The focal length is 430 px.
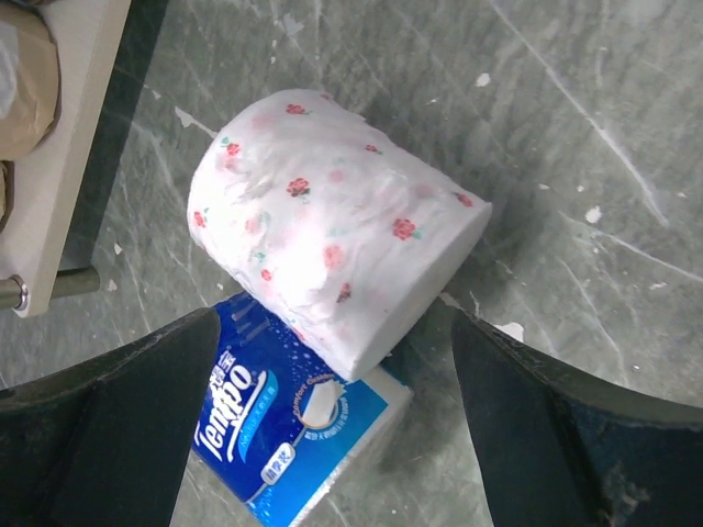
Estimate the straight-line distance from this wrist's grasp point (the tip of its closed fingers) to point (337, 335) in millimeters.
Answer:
33

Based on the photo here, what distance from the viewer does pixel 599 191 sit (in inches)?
8.66

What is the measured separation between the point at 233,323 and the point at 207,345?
9.1 cm

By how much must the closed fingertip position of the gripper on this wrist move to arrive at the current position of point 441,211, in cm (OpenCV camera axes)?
(3.7, -4.2, 3.0)

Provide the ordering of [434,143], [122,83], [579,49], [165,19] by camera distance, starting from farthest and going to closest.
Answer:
1. [122,83]
2. [165,19]
3. [434,143]
4. [579,49]

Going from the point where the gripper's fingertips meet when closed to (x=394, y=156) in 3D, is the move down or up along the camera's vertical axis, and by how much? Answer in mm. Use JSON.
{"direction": "up", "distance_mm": 70}

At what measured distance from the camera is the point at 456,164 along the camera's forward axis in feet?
0.821

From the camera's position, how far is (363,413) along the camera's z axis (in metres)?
0.214

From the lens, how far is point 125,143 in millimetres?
370

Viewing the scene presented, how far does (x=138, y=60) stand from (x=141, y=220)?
131 mm

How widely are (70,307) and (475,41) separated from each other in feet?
1.448

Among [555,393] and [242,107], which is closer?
[555,393]

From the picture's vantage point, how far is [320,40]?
0.278 meters

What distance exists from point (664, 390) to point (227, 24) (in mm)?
357

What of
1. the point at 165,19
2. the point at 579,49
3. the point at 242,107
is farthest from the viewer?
the point at 165,19

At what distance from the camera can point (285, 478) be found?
0.673ft

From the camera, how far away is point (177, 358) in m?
0.117

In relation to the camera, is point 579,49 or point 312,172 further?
point 579,49

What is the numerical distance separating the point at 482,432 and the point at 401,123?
0.198 meters

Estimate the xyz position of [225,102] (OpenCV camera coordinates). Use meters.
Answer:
(-0.092, -0.122, 0.318)

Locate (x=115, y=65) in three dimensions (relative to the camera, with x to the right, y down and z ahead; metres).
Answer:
(-0.201, -0.172, 0.364)

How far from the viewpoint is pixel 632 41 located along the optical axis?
206 mm

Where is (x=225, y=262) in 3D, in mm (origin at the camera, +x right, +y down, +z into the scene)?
(-60, -2, 209)

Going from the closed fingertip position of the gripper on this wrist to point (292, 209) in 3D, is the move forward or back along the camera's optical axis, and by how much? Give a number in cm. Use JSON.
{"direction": "forward", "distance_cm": 3.4}

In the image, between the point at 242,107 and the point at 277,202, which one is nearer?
the point at 277,202

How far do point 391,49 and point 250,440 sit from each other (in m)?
0.234

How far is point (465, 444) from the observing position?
269 millimetres
